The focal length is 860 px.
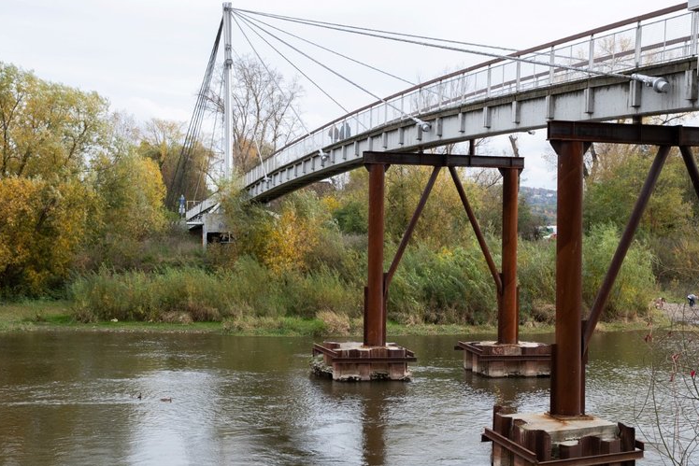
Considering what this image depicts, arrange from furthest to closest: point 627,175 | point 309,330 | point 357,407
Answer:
point 627,175, point 309,330, point 357,407

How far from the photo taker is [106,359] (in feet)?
64.4

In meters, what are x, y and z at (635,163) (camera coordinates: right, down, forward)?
(13.21, -3.19, 39.22)

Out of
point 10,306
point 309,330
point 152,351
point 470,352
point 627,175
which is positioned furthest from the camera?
point 627,175

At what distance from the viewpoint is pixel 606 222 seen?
1531 inches

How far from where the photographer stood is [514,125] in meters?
14.6

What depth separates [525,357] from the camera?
1682 cm

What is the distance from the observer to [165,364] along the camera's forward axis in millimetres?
18703

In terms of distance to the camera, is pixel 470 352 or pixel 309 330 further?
pixel 309 330

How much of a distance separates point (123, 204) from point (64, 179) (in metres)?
3.16

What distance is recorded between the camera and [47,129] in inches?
1266

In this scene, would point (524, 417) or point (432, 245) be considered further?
point (432, 245)

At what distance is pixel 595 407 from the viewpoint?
45.7ft

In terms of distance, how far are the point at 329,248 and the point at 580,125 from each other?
2241 centimetres

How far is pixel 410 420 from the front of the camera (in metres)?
13.1

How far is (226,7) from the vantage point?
41.9 m

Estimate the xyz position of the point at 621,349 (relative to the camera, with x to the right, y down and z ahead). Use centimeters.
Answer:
(675, 289, 2113)

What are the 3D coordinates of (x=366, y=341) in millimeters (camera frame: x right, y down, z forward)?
(338, 2108, 16744)

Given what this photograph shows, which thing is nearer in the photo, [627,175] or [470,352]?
[470,352]

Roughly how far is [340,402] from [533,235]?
102 ft

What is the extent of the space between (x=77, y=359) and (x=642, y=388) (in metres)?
12.2

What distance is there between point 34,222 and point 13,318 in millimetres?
5024

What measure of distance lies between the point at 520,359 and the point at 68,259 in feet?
67.3
